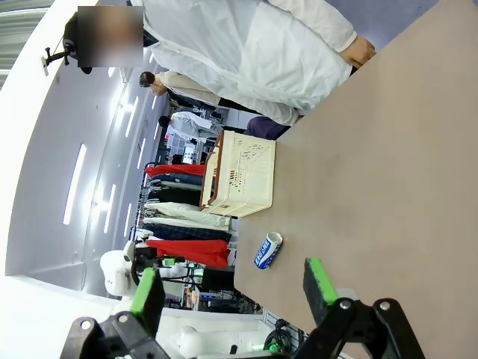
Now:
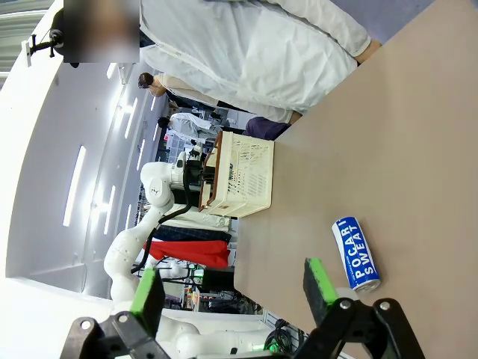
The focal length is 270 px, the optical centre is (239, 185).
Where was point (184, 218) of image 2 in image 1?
[184, 217]
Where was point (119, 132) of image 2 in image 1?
[120, 130]
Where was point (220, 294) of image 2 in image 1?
[220, 293]
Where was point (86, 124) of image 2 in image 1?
[87, 122]
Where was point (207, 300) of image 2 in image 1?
[206, 299]
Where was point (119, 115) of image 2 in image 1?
[119, 114]
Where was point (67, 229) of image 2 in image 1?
[67, 227]
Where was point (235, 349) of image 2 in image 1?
[235, 349]
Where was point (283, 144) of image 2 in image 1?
[284, 144]
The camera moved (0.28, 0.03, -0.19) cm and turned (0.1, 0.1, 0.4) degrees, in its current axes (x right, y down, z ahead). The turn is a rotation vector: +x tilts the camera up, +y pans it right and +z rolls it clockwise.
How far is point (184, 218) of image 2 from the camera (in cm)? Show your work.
In image 1: (184, 217)
Lens distortion: small
Without the rotation = (184, 217) rotated by (-0.1, -0.1, -0.4) degrees = (184, 218)
Parallax in x = 184 - 184 = 0 px, too small to triangulate
Estimated depth ≈ 214.2 cm
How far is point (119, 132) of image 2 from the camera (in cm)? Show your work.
In image 1: (120, 130)
Lens distortion: too large to triangulate
Estimated depth ≈ 511.7 cm
